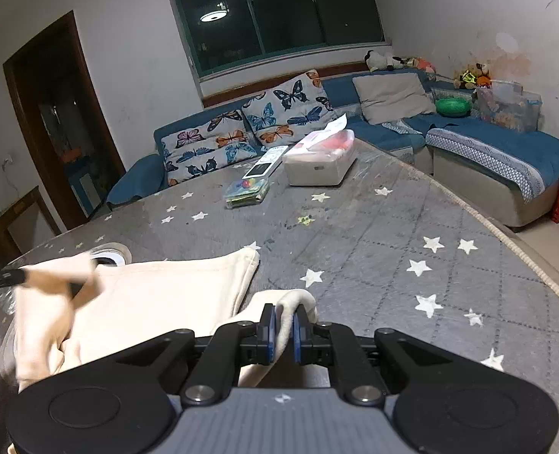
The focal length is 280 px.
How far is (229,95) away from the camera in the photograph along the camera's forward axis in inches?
82.26

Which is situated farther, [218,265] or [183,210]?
[183,210]

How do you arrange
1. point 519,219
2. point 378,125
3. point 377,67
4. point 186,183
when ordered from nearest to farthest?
point 186,183
point 519,219
point 378,125
point 377,67

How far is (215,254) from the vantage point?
338 mm

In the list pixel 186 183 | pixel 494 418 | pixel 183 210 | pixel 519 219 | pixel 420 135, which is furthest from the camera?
pixel 420 135

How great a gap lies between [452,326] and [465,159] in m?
1.41

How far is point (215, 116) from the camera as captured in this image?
1883 millimetres

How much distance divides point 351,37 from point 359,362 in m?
3.28

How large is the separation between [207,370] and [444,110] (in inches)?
84.76

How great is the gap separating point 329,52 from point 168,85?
4.958 ft

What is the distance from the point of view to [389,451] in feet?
0.12

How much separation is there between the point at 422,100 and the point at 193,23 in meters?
2.22

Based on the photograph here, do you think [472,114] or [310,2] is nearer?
[472,114]

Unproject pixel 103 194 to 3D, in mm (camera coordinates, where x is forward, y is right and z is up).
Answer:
(3320, -2399, 474)

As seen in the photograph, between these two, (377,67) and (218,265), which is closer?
(218,265)

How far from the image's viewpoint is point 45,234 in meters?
2.07

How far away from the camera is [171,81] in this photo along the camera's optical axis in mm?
1843

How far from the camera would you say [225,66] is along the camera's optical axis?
94.85 inches

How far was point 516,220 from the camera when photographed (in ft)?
3.31

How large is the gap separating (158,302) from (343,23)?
3216mm

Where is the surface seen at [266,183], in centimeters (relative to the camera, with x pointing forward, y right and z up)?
(44.8, -2.1, 7.0)

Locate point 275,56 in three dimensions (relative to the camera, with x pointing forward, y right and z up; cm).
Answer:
(230.0, -4.3, 159.1)

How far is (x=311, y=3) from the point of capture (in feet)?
7.41
